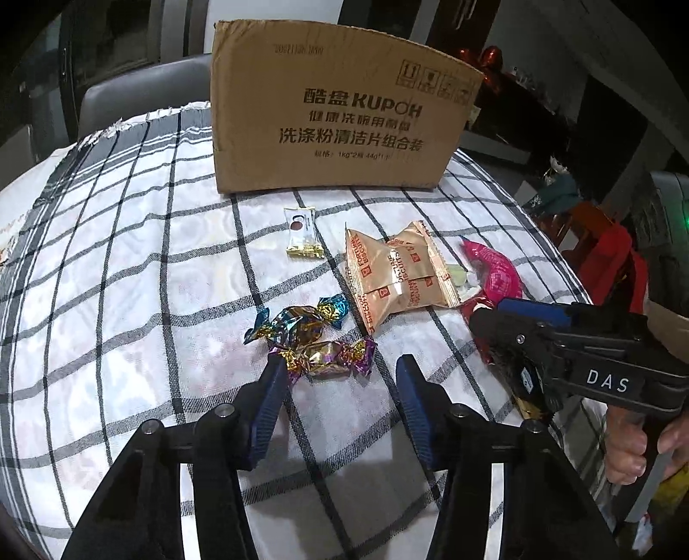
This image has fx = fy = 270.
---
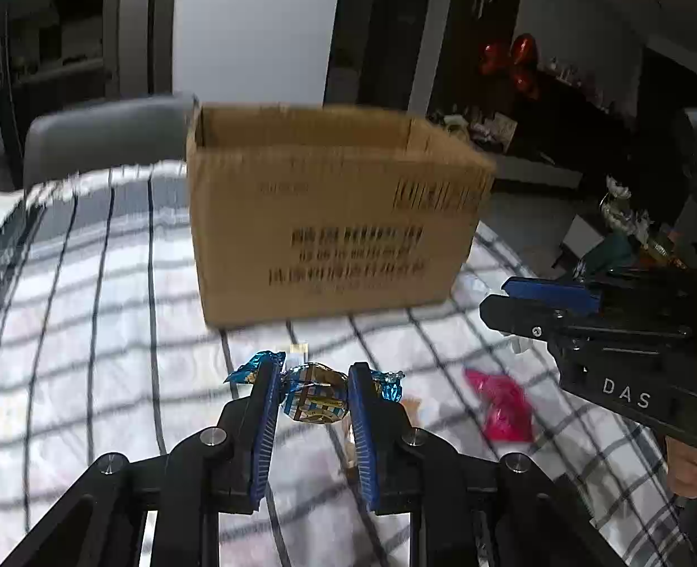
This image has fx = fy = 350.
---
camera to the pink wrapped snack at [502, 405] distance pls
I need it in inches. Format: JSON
{"value_in": 9.4}
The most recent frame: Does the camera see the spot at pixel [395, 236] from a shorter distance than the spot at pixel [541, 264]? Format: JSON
{"value": true}
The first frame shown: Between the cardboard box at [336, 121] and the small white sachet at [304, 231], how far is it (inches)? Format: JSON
{"value_in": 3.7}
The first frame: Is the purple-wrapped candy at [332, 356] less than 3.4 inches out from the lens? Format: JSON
{"value": false}
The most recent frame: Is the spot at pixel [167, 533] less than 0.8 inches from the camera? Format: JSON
{"value": false}
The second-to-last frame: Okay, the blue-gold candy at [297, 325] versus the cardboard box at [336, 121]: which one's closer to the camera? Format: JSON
{"value": "blue-gold candy"}
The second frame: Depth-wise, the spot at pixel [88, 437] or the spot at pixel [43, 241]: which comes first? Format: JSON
{"value": "spot at pixel [88, 437]"}
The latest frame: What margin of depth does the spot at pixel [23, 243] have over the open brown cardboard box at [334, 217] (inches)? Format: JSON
{"value_in": 2.5}
